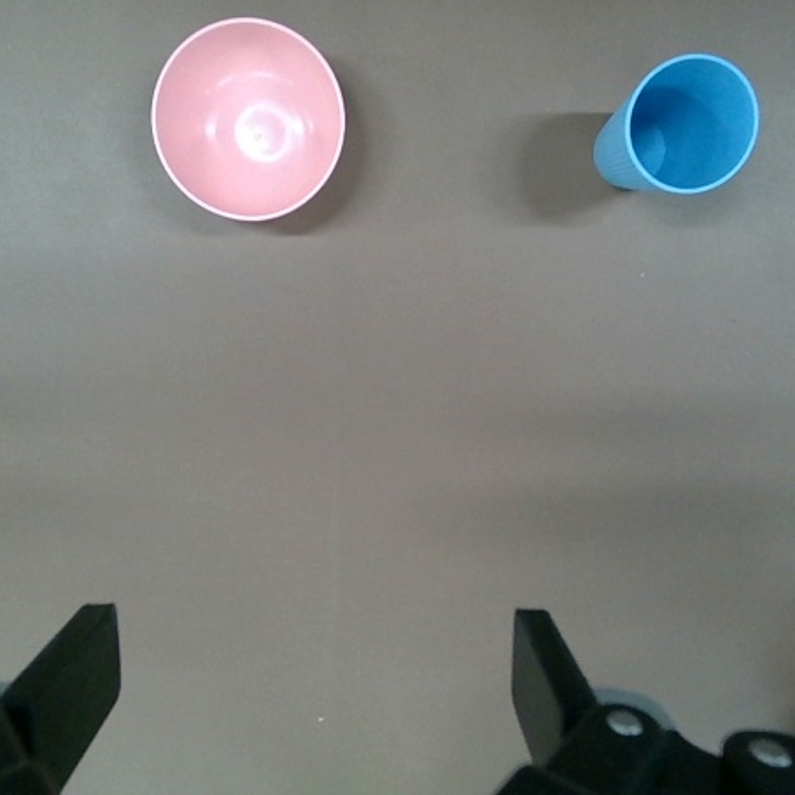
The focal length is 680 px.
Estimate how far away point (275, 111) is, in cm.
50.9
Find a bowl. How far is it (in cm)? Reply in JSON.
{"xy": [247, 98], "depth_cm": 50.6}
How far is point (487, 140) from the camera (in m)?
0.523
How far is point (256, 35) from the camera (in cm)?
47.1
